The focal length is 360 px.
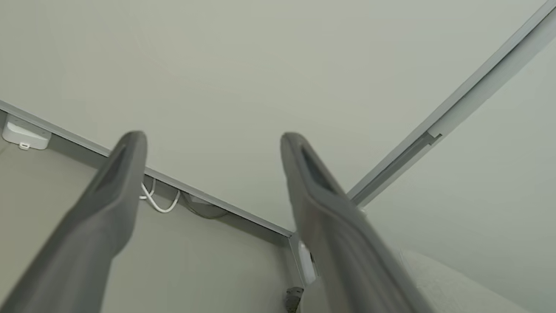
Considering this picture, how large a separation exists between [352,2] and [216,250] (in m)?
0.620

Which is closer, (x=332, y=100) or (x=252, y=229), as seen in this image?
(x=332, y=100)

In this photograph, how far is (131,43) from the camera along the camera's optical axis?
626 mm

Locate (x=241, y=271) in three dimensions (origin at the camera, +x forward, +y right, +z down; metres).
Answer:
(0.882, -0.088, 0.271)

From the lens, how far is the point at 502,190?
1.004 meters

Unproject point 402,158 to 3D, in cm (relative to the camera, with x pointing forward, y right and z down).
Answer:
(90.8, 29.4, 0.2)

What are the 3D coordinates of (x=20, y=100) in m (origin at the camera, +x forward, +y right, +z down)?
(0.652, -0.516, -0.110)

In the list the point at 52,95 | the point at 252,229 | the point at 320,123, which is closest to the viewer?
the point at 52,95

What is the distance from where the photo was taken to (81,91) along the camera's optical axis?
664 mm

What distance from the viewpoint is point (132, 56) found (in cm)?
64.0

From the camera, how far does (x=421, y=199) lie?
0.991m

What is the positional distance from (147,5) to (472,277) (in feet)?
3.967

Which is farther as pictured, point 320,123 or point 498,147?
point 498,147

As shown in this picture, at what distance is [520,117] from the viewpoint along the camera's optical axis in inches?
34.22

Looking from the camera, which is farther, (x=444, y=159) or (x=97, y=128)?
(x=444, y=159)

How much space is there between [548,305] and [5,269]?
1635mm

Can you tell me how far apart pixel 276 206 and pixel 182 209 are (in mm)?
235

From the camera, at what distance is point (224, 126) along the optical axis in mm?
768

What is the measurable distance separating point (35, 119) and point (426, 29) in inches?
31.64

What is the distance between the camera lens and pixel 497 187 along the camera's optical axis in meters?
0.995

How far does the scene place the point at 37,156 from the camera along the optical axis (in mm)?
709

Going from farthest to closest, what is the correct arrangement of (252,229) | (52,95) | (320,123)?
1. (252,229)
2. (320,123)
3. (52,95)

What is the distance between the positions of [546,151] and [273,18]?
0.751m
